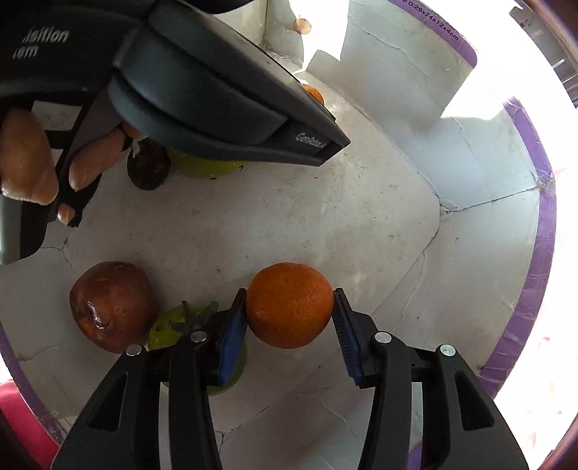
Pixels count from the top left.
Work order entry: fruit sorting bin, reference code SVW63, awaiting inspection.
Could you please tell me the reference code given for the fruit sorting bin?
The reference code for the fruit sorting bin is SVW63.
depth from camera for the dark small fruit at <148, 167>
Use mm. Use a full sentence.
From the lens, the dark small fruit at <148, 167> is about 121 millimeters away.
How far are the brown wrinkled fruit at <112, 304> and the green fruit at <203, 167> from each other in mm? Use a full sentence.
The vector from the brown wrinkled fruit at <112, 304> to the green fruit at <203, 167> has a length of 94 millimeters.
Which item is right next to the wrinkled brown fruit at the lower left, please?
A green fruit
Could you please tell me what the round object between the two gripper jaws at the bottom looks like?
A small orange-red fruit
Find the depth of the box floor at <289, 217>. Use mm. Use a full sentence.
The box floor at <289, 217> has a depth from the camera of 150 millimeters.
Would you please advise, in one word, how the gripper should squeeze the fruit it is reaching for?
Gently
